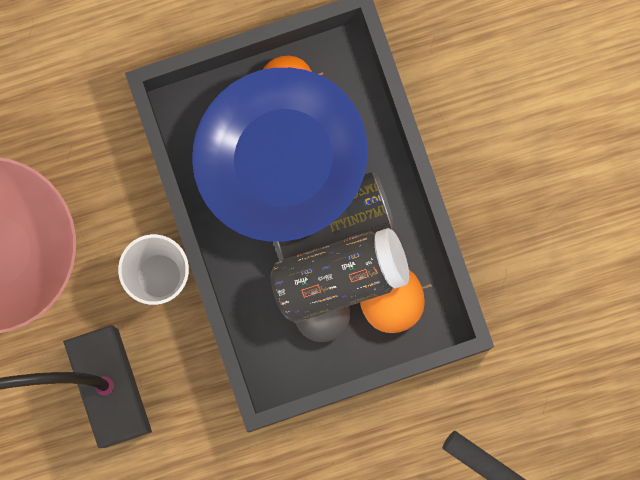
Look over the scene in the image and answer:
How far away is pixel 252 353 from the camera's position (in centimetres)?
256.8

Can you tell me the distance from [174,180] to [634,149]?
0.48 meters

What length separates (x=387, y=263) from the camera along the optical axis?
2.44 m

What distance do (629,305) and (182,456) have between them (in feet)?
1.58

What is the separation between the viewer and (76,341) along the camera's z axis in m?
2.49

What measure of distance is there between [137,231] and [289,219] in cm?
17.7

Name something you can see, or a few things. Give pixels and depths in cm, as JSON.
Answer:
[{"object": "cup", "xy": [153, 269], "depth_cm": 257.5}, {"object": "jar", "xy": [339, 275], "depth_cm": 245.1}]

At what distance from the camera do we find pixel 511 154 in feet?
8.49

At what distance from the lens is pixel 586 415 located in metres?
2.56

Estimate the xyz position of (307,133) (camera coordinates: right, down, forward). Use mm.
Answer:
(-13, -107, 2522)

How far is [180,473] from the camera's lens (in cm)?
256.0

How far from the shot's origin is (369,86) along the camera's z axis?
2592 mm

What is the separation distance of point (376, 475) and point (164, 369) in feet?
0.79

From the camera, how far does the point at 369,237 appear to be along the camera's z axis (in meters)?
2.46

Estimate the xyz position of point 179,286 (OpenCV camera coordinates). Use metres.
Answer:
(-0.141, 0.047, 2.515)
